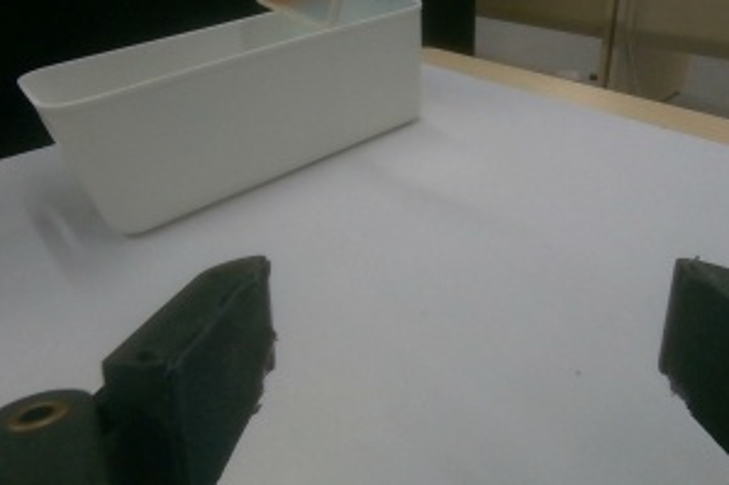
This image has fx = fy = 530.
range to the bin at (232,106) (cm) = 33.6
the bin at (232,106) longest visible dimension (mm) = 250
